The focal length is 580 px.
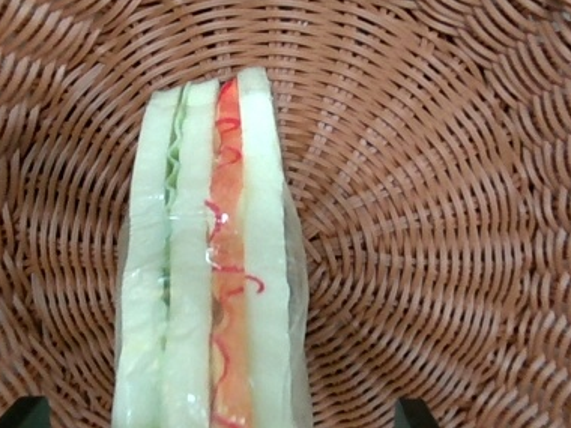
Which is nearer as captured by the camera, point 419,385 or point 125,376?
point 125,376

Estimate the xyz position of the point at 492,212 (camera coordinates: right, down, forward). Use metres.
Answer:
(0.084, -0.001, 0.240)

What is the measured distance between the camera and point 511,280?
9.67 inches

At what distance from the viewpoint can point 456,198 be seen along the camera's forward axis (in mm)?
239

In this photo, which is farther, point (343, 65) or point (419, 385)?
point (419, 385)

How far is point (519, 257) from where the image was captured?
24.4 cm

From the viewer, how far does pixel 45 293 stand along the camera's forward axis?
0.25 m

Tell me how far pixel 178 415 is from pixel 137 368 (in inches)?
0.72

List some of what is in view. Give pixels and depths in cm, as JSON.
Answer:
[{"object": "sandwich", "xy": [214, 304], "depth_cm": 16.3}, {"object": "basket", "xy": [492, 153], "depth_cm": 23.7}]

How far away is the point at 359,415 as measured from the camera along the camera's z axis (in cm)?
25.9

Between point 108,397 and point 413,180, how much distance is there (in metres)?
0.16

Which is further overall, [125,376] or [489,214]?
[489,214]

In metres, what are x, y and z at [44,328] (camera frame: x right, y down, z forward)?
(-0.107, 0.051, 0.255)

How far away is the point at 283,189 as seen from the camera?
0.600 ft

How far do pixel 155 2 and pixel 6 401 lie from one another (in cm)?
17.3

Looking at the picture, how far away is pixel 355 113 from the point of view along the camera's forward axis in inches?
9.34

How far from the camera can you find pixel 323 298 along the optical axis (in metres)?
0.25

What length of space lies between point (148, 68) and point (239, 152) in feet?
0.24
